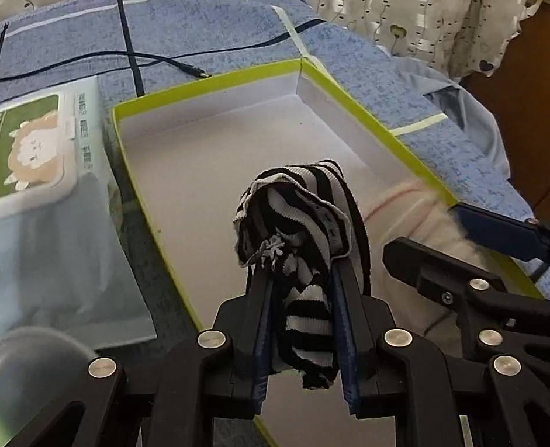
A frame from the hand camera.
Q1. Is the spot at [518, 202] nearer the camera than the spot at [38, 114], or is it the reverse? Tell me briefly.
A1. The spot at [38, 114], it seems.

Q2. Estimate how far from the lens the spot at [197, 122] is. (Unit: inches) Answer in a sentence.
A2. It's about 9.8 inches away.

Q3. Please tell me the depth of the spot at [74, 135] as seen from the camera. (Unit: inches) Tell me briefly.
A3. Close to 5.9 inches.

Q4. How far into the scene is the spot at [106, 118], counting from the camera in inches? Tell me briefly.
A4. Around 7.5 inches.

